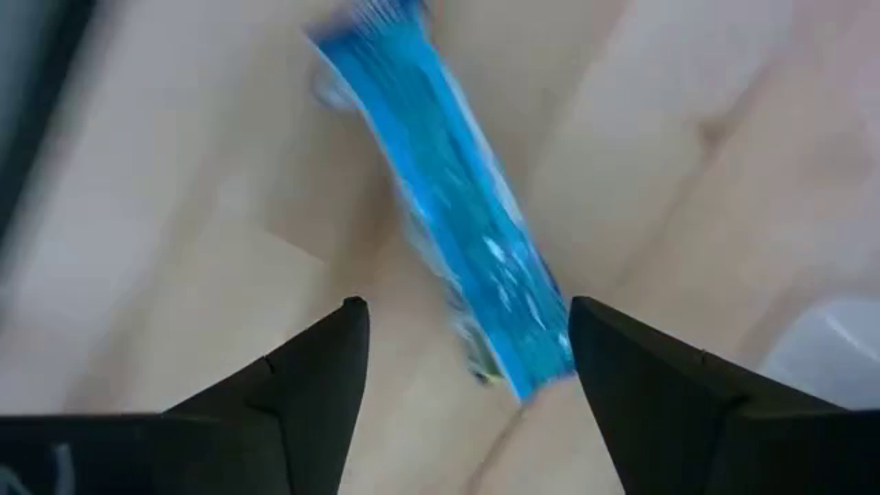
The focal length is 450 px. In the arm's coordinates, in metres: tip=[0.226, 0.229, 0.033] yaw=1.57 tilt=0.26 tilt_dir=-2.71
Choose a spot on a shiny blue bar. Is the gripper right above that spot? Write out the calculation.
Shiny blue bar: pixel (446, 219)
Going straight down, the gripper lands at: (481, 309)
Gap right in the picture ≈ -0.009 m
Gap up in the picture ≈ 0.024 m
Picture right, in the arm's axes = (cos(yaw), sin(yaw)) = (cos(1.57), sin(1.57)) = (0.001, 1.000)
Picture up, in the arm's axes = (-sin(yaw), cos(yaw)) = (-1.000, 0.001)
Move = gap right × picture right + gap up × picture up = -0.009 × (0.001, 1.000) + 0.024 × (-1.000, 0.001) = (-0.024, -0.009) m
New position = tip + move = (0.226, 0.229) + (-0.024, -0.009) = (0.202, 0.220) m
Distance to move = √((-0.024)² + (-0.009)²) = 0.026 m
Lined up (within 0.02 m)? 0.026 ≥ 0.02, so no
